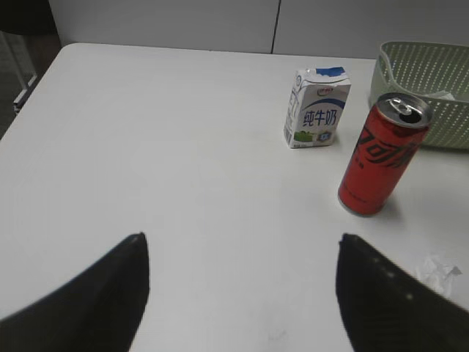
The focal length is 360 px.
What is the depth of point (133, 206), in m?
0.414
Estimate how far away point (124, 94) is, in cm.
56.3
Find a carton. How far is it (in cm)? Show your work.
Location: (316, 107)
Edges: (307, 147), (325, 67)
Apparent size = √((325 − 307)² + (147 − 67)²) = 82 px
Physical size ≈ 10.7 cm
Distance = focal length × physical size / apparent size = 360 × 10.7 / 82 = 47.0 cm
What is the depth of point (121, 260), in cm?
9.7
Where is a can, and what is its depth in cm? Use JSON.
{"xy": [382, 155], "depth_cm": 36.0}
